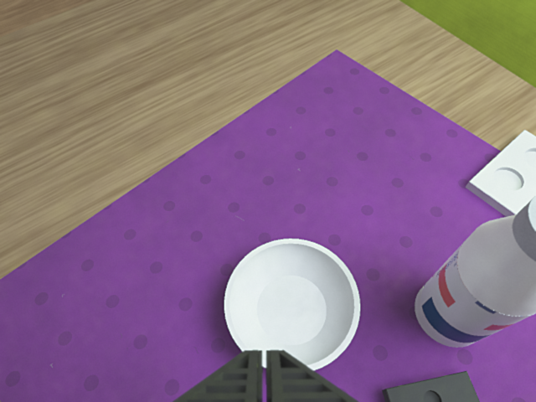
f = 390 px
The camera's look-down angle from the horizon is 59°.
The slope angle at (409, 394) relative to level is 0°.
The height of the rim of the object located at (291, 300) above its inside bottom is 2 centimeters.
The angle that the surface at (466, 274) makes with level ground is 90°.
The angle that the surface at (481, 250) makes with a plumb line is 20°.
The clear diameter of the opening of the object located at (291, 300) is 8 centimeters.
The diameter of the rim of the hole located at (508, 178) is 2 centimeters.
